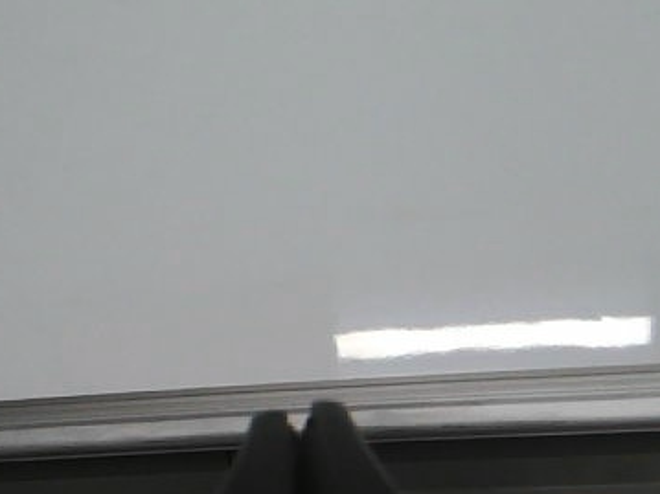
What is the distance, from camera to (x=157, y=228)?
33.5cm

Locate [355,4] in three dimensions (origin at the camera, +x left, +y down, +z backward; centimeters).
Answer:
(-1.0, -9.1, -33.5)

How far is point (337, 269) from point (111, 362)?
3.57 inches

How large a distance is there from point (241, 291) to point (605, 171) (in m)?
0.135

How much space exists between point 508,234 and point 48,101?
18.3 centimetres

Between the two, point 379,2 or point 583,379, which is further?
point 379,2

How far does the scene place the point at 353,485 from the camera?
0.092 meters

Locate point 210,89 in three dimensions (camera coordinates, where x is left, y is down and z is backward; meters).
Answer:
(0.045, -0.060, -0.339)

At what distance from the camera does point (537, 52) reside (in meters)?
0.322

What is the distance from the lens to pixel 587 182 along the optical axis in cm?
31.4

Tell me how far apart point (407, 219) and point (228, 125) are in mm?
76

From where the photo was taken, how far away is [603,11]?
12.64 inches

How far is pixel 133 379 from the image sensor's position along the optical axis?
32.9 centimetres

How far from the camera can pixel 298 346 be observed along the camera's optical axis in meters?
0.322

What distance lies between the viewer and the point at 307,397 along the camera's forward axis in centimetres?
31.9

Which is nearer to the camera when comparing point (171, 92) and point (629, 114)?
point (629, 114)

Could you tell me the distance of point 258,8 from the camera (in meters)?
0.341

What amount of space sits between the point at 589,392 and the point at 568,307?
0.095ft

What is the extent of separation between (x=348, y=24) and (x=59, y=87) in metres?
0.115

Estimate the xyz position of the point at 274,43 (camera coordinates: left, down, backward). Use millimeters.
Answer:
(21, -77, -338)
